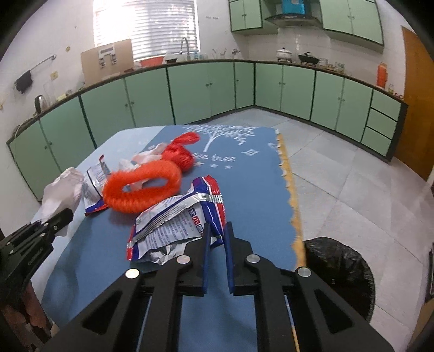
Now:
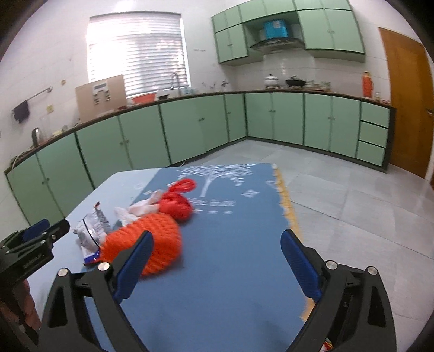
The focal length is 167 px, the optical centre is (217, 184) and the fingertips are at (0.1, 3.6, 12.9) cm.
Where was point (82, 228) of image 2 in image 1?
[86, 179]
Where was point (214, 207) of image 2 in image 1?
[215, 161]
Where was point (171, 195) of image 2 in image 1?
[174, 146]
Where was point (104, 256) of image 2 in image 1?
[106, 197]
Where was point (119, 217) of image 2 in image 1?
[122, 168]
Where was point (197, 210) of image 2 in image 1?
[199, 163]
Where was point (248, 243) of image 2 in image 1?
[245, 195]
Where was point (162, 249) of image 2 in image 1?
[162, 188]
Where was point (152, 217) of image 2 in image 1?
[155, 163]
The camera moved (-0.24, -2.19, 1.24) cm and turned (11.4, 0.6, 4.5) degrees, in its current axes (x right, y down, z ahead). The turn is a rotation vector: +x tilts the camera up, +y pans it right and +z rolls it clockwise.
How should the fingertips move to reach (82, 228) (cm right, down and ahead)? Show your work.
Match in image 1: (86, 179)
Lens distortion: too large to triangulate
Depth by eye ≈ 21.4 cm
Right of the camera ≈ -23.6 cm
Down from the camera ≈ 7.7 cm
Offset = (right, down, depth) − fingertips = (-23.6, 7.7, 21.4) − (0.1, 3.6, 12.9) = (-23.7, 4.1, 8.5) cm
Between the fingers? no
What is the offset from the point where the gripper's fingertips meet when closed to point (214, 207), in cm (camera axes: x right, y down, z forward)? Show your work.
Match in image 1: (215, 161)
Lens distortion: small
Without the rotation = (215, 161) rotated by (-11.4, -0.6, -4.5) degrees = (213, 195)
Disparity in y = 195 − 207 = -12 px
Pixels from centre = 195 − 184 = 11 px
Depth = (focal length × move down − pixels from centre × move ahead) / disparity = (167 × (-2.19) − 11 × 1.24) / (-12) = (-365.73 − 13.64) / (-12) = -379.37 / (-12) = 31.6 cm
Right of the camera = (x − centre x) × depth / focal length = (214 − 217) × 31.6 / 167 = -0.6 cm
Down from the camera = (y − centre y) × depth / focal length = (207 − 184) × 31.6 / 167 = 4.4 cm
Offset = (right, down, depth) − fingertips = (-0.6, 4.4, 31.6) − (0.1, 3.6, 12.9) = (-0.7, 0.8, 18.7) cm
Between the fingers? no
